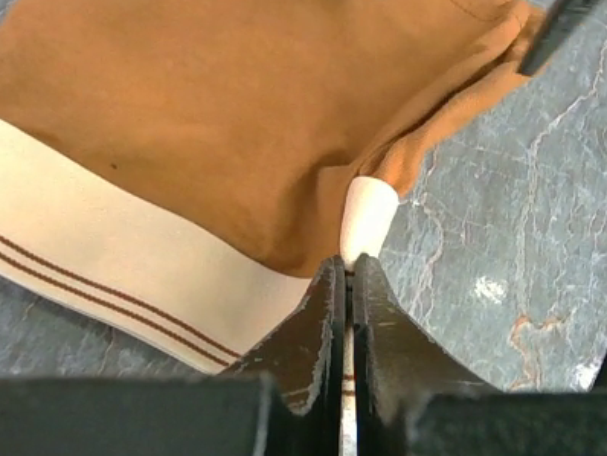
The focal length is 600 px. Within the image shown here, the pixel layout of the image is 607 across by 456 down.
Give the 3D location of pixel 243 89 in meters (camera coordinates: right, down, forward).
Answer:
(-0.020, -0.046, 0.198)

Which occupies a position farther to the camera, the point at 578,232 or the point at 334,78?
the point at 578,232

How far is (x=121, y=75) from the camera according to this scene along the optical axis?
0.183 m

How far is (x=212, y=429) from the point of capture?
34 millimetres

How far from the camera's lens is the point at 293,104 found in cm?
20.3

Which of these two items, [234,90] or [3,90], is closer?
[3,90]

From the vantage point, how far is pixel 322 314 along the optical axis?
0.346ft

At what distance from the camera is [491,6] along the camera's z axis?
0.832 feet

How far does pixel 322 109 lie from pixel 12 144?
95 millimetres

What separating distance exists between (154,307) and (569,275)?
0.165 meters

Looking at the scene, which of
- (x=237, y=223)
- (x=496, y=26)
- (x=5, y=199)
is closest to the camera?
(x=5, y=199)

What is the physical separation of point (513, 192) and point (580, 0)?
107 mm

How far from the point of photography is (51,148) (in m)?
0.171

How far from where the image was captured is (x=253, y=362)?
0.087 metres

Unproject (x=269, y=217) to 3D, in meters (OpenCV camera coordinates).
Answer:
(-0.010, -0.003, 0.188)

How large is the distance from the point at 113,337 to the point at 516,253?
5.93 inches

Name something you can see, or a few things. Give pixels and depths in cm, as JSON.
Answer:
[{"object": "cream waistband", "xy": [63, 234], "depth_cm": 16.8}]

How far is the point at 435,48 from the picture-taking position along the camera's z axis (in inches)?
9.24
